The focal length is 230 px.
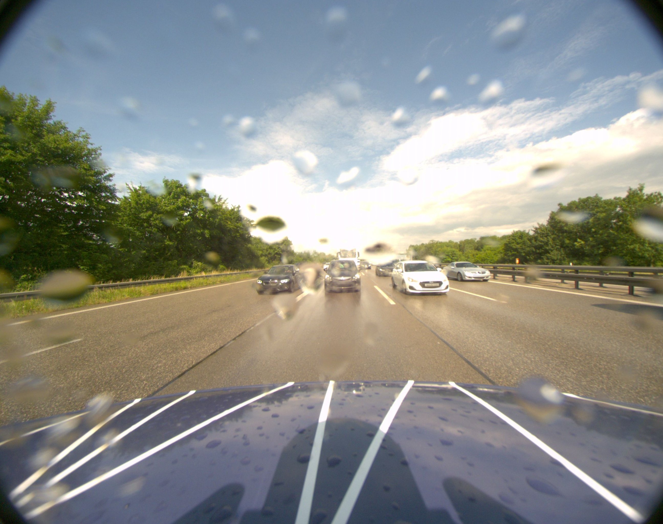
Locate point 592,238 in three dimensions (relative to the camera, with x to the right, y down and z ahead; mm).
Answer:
(37926, -3886, 34030)

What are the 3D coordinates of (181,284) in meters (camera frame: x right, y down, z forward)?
(-10.35, 1.34, 15.97)

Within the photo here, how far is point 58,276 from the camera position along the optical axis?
11596 mm

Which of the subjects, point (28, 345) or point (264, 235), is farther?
point (264, 235)

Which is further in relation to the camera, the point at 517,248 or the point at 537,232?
the point at 517,248

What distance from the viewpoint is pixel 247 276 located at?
2524 cm

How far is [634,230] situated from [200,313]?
1958 inches

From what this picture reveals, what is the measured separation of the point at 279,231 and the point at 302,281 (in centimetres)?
3734

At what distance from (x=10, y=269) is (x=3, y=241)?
4.90 ft

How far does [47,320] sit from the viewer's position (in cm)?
768

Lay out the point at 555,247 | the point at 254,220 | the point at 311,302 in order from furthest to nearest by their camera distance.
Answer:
the point at 555,247, the point at 254,220, the point at 311,302

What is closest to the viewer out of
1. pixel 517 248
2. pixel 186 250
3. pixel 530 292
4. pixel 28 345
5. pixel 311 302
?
pixel 28 345

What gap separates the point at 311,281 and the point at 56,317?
45.6 feet

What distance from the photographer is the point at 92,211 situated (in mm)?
12737

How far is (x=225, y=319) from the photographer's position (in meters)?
6.98

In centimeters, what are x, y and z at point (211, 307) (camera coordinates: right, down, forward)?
(-471, 166, 901)

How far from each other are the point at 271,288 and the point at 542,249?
5036cm

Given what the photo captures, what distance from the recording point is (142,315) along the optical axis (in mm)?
7909

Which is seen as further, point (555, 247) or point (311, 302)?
point (555, 247)

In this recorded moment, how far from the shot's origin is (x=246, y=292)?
1330cm

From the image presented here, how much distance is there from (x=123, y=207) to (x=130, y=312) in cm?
883

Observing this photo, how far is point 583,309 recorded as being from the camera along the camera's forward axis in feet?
22.9

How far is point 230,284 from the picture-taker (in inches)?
733
